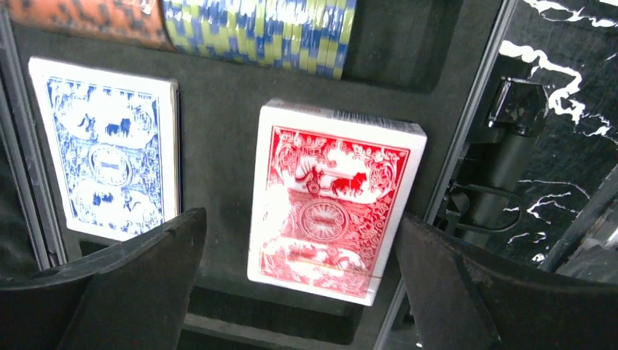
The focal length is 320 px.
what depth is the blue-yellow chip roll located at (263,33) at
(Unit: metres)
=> The depth is 0.11 m.
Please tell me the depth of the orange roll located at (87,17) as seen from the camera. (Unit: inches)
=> I'd say 5 in.
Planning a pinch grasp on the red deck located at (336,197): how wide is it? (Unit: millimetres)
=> I'd say 65 mm.
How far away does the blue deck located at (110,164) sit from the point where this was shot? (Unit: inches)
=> It's roughly 6 in from the lens.
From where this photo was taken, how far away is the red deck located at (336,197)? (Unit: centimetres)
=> Maybe 14 cm.
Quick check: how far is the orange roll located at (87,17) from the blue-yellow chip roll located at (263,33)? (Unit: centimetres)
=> Looks like 7 cm.
